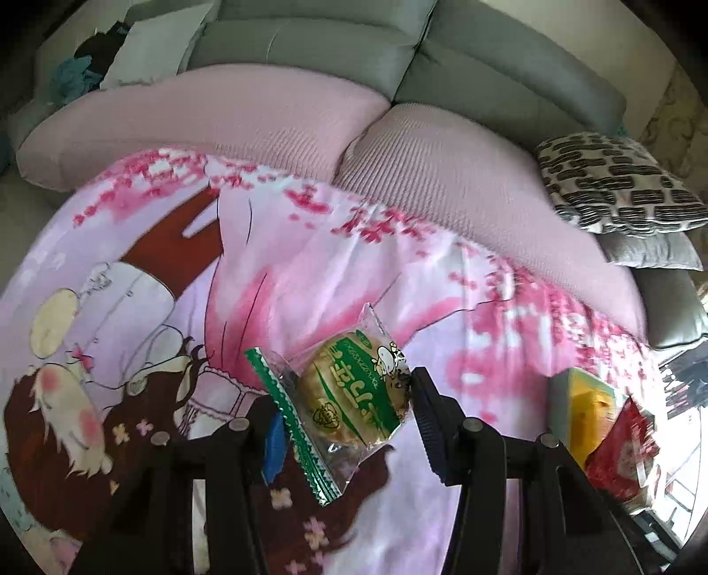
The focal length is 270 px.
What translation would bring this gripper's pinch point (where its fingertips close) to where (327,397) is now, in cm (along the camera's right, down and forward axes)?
(-0.9, 0.0, -3.4)

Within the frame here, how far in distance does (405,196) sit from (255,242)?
196mm

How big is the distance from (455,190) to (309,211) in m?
0.210

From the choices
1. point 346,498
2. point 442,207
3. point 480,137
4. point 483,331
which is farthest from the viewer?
point 480,137

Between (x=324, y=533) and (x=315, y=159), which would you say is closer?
(x=324, y=533)

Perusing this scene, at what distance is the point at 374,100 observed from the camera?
0.565m

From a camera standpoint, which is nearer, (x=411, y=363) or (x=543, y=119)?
(x=411, y=363)

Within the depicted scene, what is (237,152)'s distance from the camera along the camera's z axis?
29.9 cm

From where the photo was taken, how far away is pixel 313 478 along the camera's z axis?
0.082 meters

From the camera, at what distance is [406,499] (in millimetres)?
134

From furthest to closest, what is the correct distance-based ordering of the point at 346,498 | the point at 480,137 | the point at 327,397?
the point at 480,137
the point at 346,498
the point at 327,397

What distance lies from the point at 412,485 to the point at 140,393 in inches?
7.05

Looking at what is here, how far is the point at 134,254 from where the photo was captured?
0.163 metres

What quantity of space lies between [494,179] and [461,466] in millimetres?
434

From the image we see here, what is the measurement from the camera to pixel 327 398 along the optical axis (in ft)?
0.315

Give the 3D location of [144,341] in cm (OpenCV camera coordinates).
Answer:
(-13.6, 2.4, 13.8)

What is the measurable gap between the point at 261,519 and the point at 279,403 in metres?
0.093

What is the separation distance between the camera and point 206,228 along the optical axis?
19.5cm

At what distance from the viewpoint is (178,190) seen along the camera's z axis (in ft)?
0.692

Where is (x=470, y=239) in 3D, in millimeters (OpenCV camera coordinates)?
(139, -76, 294)

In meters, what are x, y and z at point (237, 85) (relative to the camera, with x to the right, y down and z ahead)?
(-0.261, -0.497, 0.425)

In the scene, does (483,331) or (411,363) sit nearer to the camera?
(411,363)

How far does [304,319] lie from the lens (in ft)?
0.593

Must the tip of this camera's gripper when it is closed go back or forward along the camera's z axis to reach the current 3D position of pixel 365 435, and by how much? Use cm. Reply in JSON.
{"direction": "back", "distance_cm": 3.6}

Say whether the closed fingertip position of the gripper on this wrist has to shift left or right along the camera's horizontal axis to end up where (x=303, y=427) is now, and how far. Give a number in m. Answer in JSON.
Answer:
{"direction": "left", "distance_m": 0.018}

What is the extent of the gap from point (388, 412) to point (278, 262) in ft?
0.460

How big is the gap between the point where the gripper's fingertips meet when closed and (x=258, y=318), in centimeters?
7.8
